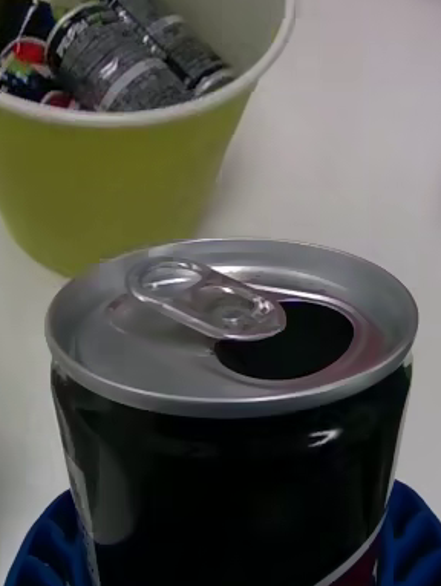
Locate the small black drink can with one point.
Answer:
[235, 472]

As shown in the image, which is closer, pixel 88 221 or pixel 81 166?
pixel 81 166

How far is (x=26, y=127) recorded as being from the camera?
0.28 m

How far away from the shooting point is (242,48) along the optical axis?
14.48 inches

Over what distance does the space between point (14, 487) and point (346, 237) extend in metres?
0.33

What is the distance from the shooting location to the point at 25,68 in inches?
14.01

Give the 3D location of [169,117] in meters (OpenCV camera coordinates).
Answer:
(-0.023, -0.080, 0.275)

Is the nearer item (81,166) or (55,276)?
(81,166)

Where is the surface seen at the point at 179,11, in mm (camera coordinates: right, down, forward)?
(-27, -187, 399)

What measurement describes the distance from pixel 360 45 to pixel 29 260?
1.354 feet

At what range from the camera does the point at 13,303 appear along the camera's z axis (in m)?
0.46

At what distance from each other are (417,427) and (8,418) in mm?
308

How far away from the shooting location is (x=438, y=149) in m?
0.59

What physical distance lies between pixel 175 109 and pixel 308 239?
0.27 m

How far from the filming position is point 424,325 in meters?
0.51

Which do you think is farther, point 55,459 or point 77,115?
point 55,459

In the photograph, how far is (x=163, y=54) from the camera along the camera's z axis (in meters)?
0.34

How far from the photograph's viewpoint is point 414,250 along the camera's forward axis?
538 millimetres
